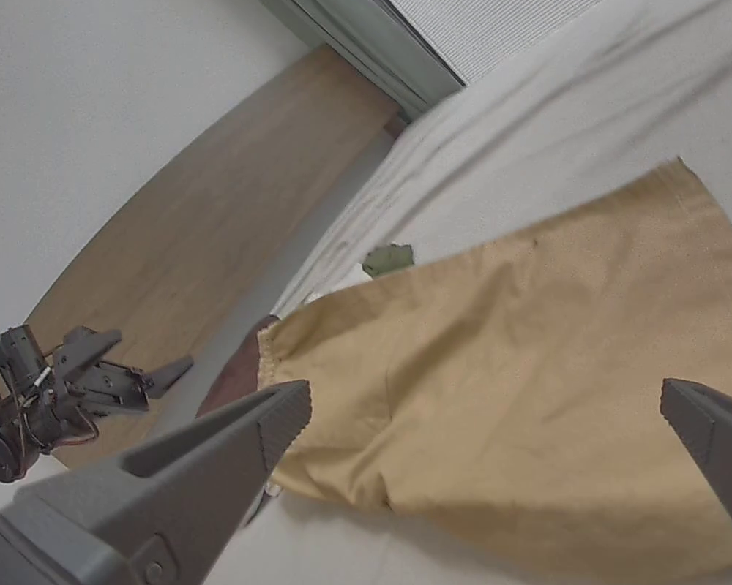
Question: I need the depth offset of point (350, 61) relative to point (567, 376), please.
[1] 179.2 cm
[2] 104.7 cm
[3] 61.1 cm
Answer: [2] 104.7 cm

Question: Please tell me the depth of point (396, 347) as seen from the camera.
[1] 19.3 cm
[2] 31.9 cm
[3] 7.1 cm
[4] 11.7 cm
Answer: [2] 31.9 cm

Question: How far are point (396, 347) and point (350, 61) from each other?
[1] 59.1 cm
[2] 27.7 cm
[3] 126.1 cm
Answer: [3] 126.1 cm

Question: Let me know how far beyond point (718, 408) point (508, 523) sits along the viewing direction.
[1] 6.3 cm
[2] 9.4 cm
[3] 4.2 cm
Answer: [2] 9.4 cm

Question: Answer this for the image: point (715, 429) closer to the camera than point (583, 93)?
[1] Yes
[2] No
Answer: [1] Yes

